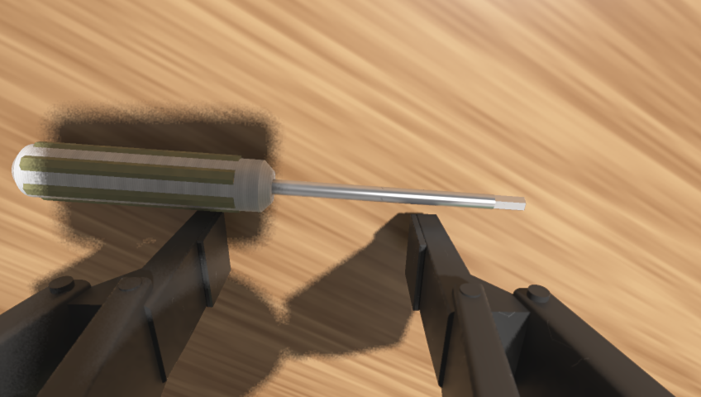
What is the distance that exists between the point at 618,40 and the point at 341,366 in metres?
0.15

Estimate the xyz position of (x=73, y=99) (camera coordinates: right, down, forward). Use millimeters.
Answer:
(-84, -30, 119)

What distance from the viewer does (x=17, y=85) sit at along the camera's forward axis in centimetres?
11.7

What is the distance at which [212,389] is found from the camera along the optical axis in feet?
0.56

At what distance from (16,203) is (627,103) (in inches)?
7.90

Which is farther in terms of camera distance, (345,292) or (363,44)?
(345,292)

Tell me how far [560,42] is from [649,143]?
46 mm

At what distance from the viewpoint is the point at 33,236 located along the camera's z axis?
138 millimetres

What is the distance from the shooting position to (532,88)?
0.391 ft

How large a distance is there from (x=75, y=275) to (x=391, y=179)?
12.1 centimetres

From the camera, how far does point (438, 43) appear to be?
0.11 m

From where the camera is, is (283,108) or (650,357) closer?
(283,108)

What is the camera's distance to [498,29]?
0.11 meters

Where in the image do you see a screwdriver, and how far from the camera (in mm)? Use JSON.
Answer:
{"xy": [197, 181], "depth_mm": 113}

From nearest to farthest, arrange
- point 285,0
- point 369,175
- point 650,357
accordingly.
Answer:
point 285,0 → point 369,175 → point 650,357

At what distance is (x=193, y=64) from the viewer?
0.12m

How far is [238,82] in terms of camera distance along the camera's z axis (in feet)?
0.39

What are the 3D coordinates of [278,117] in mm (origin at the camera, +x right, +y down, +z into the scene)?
(-22, -25, 122)
